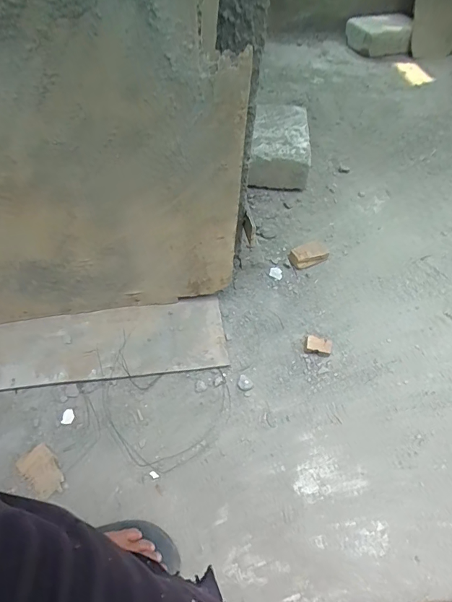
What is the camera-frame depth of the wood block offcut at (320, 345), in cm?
82.5
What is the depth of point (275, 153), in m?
1.15
